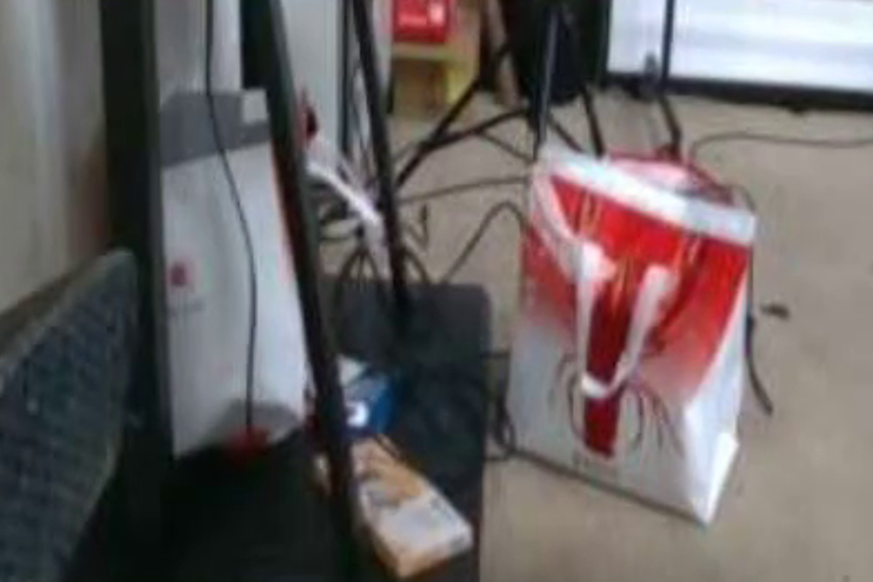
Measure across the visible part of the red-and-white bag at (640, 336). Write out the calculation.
Actual size ≈ 29.1 cm
Opposite edges: (517, 324), (744, 347)
Apparent size = √((744 - 517)² + (347 - 324)²) = 228 px
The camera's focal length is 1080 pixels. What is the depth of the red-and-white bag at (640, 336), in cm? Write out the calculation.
Distance from the camera = focal length × actual size / apparent size = 1080 × 29.1 / 228 = 137.8 cm
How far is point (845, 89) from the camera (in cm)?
301.0
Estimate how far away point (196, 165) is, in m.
1.114
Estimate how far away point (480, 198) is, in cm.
223.6
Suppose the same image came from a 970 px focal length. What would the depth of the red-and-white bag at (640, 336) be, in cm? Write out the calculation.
Distance from the camera = focal length × actual size / apparent size = 970 × 29.1 / 228 = 123.8 cm
